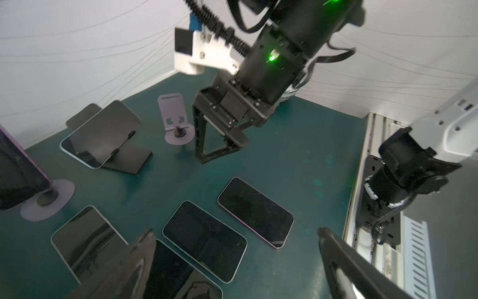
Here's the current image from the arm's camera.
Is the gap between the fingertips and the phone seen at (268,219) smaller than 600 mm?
Yes
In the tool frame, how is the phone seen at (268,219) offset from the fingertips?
Right 65 mm, down 183 mm, forward 169 mm
